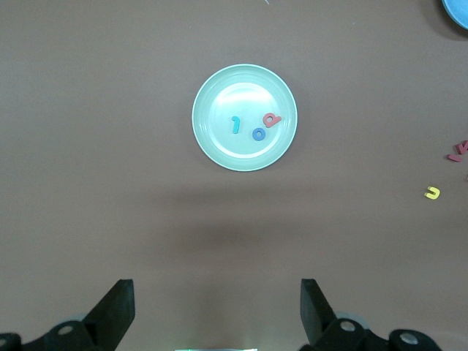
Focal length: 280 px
**Question:** fingertips to the round pale mint-green plate @ 232,102, forward component along the gripper's axis only?
**Answer:** approx. 398 millimetres

**Question:** Relative to the gripper's current aim, how far over and up or down is the round pale mint-green plate @ 232,102?
**Answer:** right 3 millimetres; up 176 millimetres

